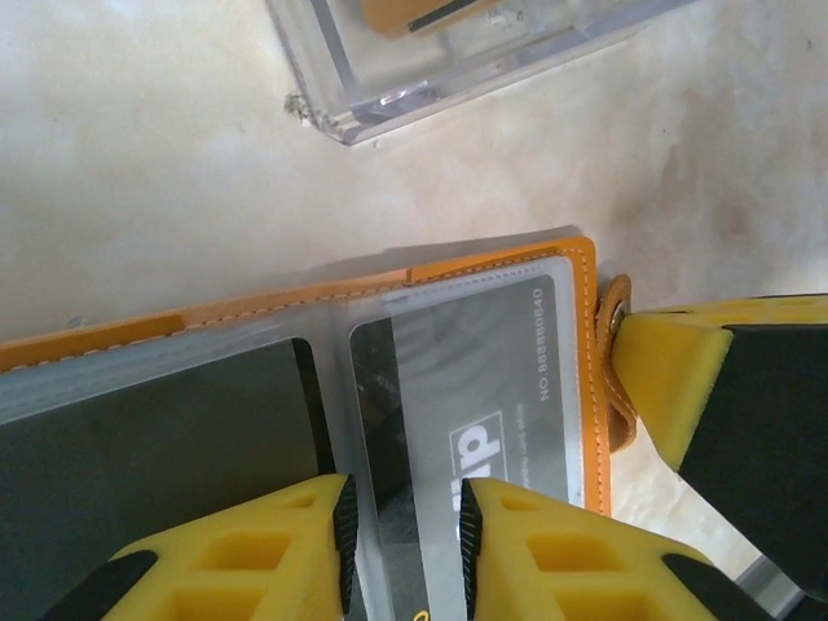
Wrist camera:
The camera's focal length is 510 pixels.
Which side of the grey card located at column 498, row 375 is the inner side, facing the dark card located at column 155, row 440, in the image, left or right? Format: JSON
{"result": "left"}

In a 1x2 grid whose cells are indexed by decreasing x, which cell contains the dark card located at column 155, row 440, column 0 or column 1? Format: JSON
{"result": "column 1"}

